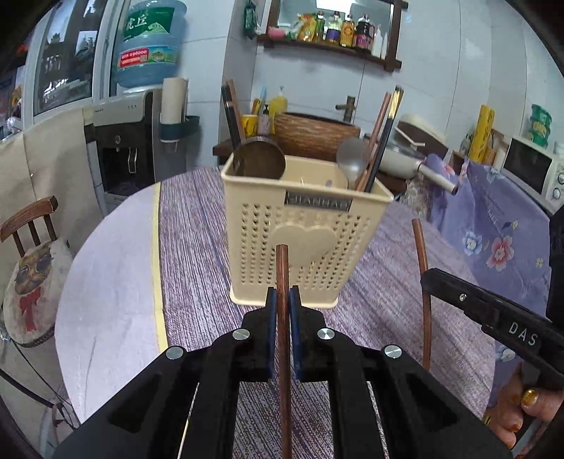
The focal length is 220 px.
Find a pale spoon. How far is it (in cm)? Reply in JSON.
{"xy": [351, 157], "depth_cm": 19.7}
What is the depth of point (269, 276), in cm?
21.5
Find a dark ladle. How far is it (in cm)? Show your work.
Location: (259, 159)
Opposite edges: (233, 154), (285, 159)
Size in the image = √((285 − 233)² + (159 − 154)²) = 52 px
Real size ≈ 4.4 cm
Distance from the camera = focal length × real size ÷ size in the image = 220 × 4.4 ÷ 52 = 18.6 cm
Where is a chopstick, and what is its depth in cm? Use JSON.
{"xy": [283, 268], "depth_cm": 13.4}
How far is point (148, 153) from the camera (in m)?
0.61
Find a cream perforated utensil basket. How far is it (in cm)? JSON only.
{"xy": [307, 233], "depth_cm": 17.8}
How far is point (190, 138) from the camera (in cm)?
81.8
